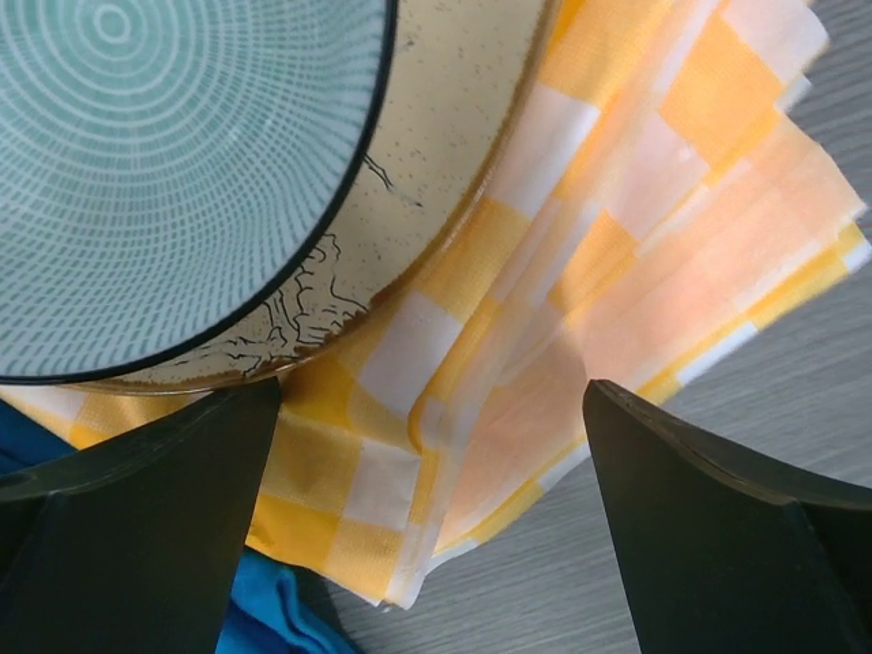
Operator: From the tips of the fingers, how far forward along the approach axis is the plate at pixel (461, 81), in inches?
Robot: About 1 inch along the axis.
Operator: For this frame, decide whether the end effector is aligned with the plate at pixel (461, 81) to within 1.6 inches. True or false?
Robot: false
